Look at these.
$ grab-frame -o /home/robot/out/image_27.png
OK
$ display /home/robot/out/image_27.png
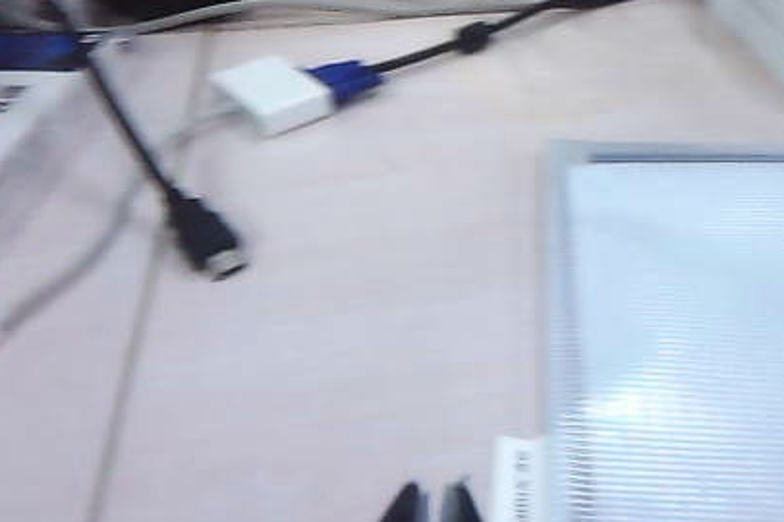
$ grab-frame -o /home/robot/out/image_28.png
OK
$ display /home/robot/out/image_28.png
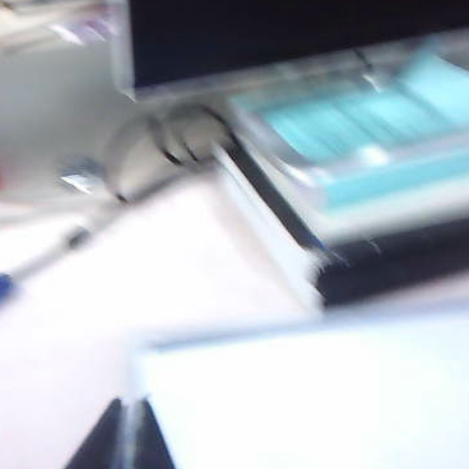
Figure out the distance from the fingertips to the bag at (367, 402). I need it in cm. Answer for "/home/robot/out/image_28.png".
Something like 34.6 cm.
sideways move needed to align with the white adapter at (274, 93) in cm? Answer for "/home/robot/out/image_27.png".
Approximately 12.1 cm to the left.
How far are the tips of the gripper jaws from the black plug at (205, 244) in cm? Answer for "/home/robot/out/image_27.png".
About 28.1 cm straight-line.
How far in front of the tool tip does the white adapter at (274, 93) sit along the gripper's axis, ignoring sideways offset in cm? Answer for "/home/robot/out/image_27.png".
Roughly 34.8 cm.
